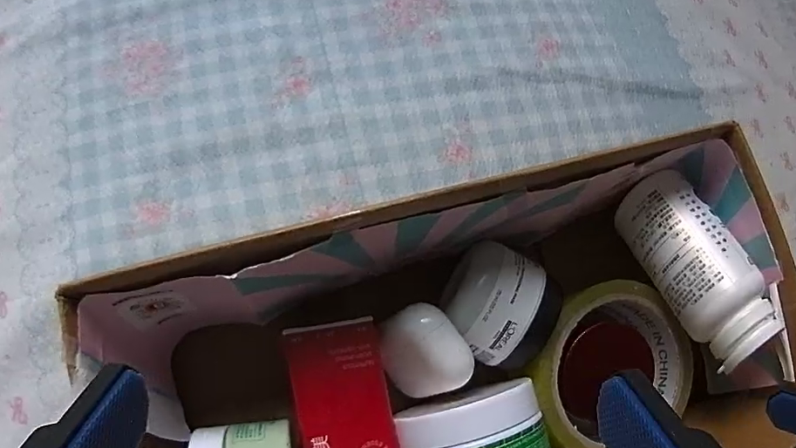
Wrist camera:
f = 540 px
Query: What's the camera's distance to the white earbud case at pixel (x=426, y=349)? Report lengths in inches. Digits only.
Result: 8.9
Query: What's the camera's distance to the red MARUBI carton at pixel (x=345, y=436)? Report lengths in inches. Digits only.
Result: 8.6
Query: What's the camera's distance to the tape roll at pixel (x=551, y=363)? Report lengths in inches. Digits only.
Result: 9.3
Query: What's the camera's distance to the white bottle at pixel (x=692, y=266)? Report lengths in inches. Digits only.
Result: 8.7
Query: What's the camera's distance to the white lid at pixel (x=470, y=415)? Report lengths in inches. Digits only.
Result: 8.1
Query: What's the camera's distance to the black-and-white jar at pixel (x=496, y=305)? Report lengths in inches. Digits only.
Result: 9.0
